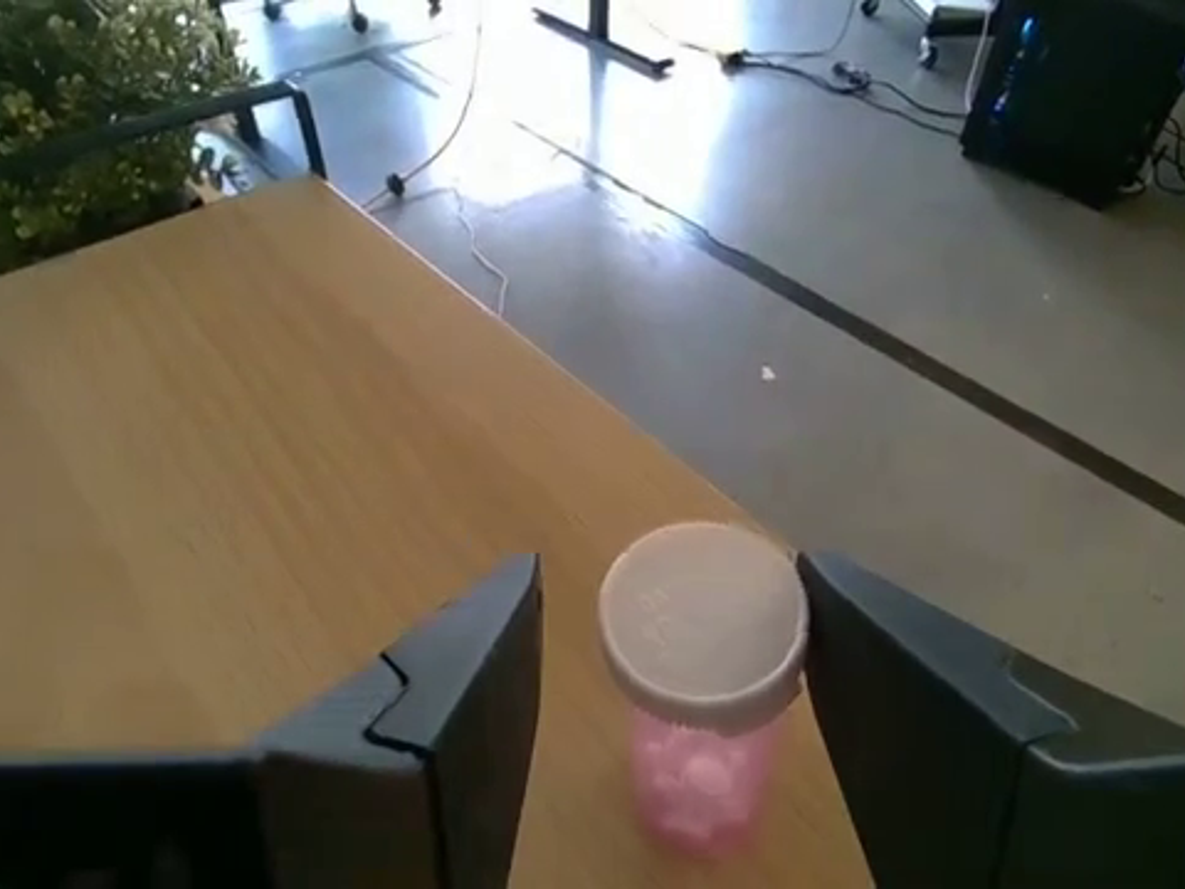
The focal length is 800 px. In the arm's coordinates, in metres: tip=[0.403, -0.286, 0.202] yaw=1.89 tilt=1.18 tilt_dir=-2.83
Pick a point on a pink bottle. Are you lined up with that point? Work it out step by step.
Pink bottle: pixel (702, 680)
Spot straight below the gripper: (684, 580)
Offset right in the picture ≈ 0.000 m
Offset up in the picture ≈ -0.019 m
Picture right, in the arm's axes = (cos(yaw), sin(yaw)) = (cos(1.89), sin(1.89)) = (-0.314, 0.949)
Picture up, in the arm's axes = (-sin(yaw), cos(yaw)) = (-0.949, -0.314)
Move = offset right × picture right + offset up × picture up = 0.000 × (-0.314, 0.949) + (-0.019) × (-0.949, -0.314) = (0.018, 0.006) m
Goal = tip + move = (0.403, -0.286) + (0.018, 0.006) = (0.421, -0.280) m
Length of the move = √(0.018² + 0.006²) = 0.019 m
Lined up (within 0.02 m)? 0.019 < 0.02, so yes
